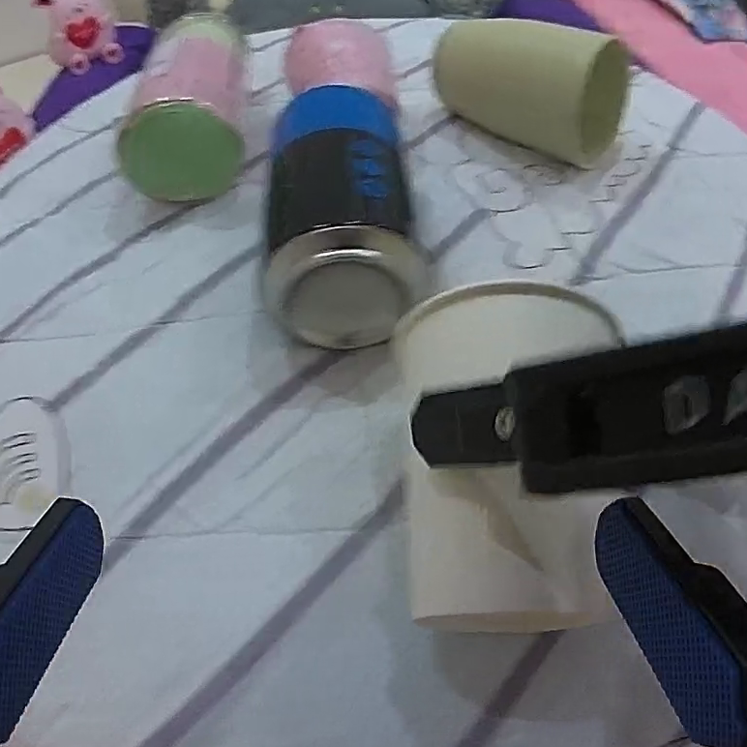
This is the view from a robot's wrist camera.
As the camera sees it, on which side, right or left, is the pink-and-green canister near (190, 116) free to be touched without a sideways swipe also catching the olive cup near (538, 87)?

left

If the image is given a quarter turn counterclockwise, would the olive cup near (538, 87) end up above or below the pink-and-green canister near (190, 116)?

above

